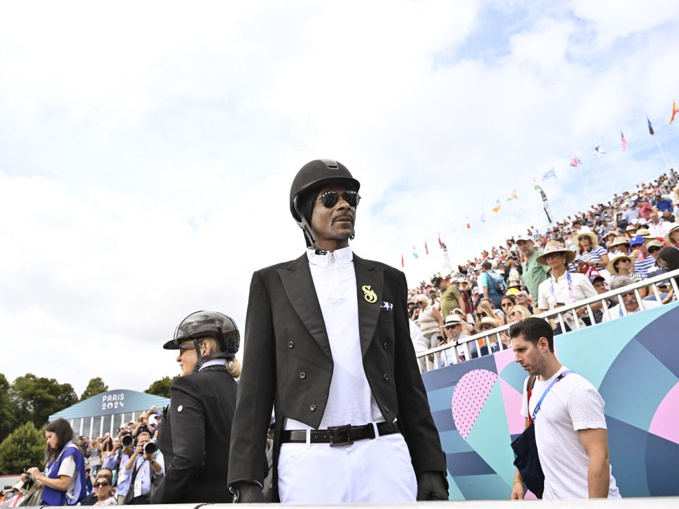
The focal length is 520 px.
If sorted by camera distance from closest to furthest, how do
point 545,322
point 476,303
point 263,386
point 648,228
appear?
point 263,386
point 545,322
point 648,228
point 476,303

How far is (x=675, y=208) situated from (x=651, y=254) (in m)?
8.74

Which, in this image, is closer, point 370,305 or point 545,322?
point 370,305

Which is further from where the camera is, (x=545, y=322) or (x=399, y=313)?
(x=545, y=322)

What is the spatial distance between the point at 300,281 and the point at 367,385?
50 cm

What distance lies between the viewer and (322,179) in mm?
2253

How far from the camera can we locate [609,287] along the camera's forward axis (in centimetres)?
627

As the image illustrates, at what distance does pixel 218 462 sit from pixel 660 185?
1116 inches

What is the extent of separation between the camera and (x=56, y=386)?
204 ft

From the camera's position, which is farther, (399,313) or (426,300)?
(426,300)

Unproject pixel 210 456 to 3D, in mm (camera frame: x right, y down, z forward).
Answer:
(-795, 1240, 3183)

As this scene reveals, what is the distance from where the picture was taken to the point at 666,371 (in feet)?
15.2

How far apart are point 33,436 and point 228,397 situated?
51398mm

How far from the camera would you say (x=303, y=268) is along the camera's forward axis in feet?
7.30

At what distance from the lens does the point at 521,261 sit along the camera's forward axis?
14991 mm

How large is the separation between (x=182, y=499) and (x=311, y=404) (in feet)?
5.55

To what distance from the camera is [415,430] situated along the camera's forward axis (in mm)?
2086

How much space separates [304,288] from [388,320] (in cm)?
37

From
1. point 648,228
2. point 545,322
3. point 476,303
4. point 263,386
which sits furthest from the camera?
point 476,303

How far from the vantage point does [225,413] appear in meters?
3.30

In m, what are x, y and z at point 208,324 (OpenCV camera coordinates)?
(-0.94, 0.50, 3.70)

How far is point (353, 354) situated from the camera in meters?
2.00

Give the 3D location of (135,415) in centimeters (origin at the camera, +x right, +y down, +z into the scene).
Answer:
(-1252, 988, 3162)
